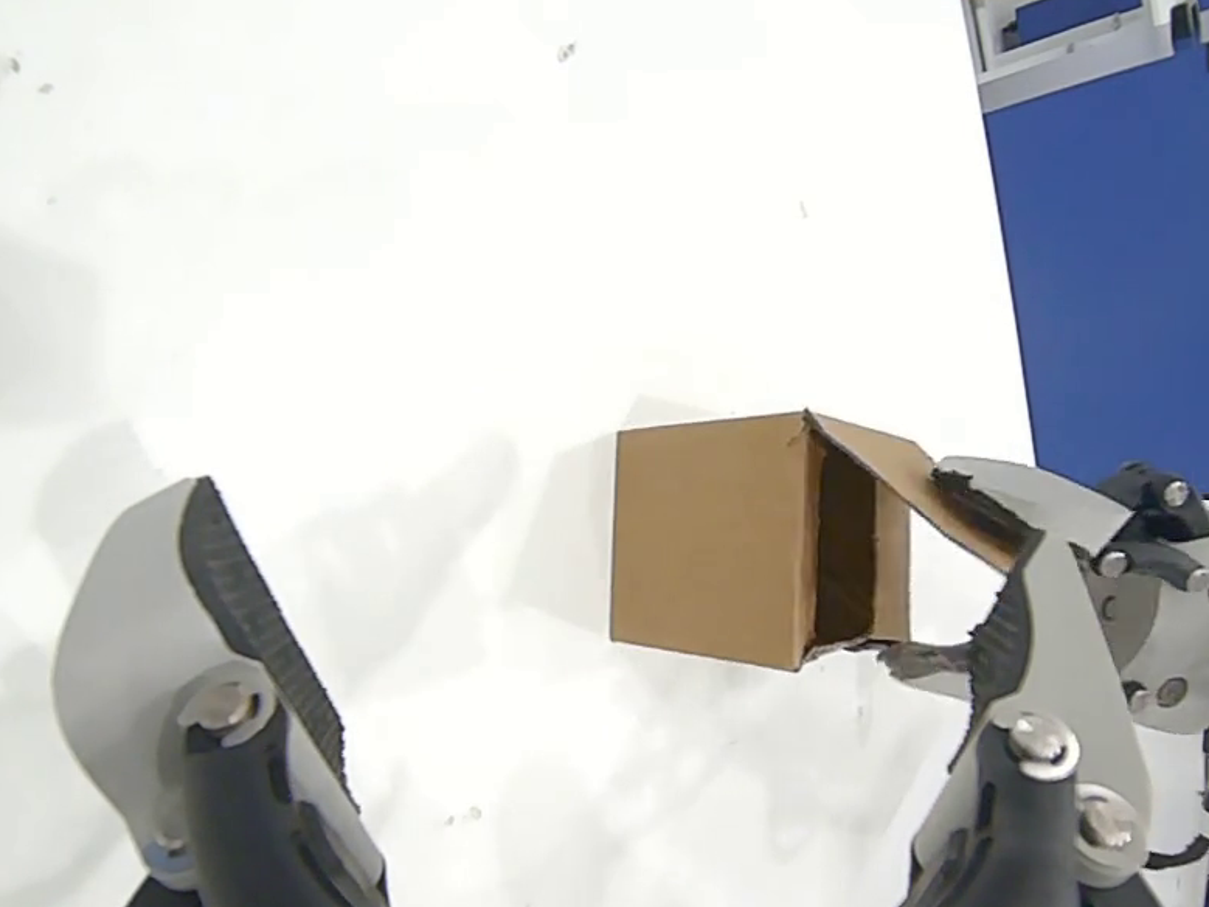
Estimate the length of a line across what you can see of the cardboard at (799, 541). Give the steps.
True size ≈ 13.0 cm
Endpoints: (613, 541), (1003, 541)
Size in pixels = 1003 - 613 = 390 px
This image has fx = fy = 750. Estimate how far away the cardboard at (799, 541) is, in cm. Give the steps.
Depth = focal length × true size / size in pixels = 750 × 13.0 / 390 = 25.0 cm
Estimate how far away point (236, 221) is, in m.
0.181
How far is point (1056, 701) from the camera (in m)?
0.088
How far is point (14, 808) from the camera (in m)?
0.150
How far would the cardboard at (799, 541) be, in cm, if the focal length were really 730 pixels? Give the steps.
Depth = focal length × true size / size in pixels = 730 × 13.0 / 390 = 24.3 cm
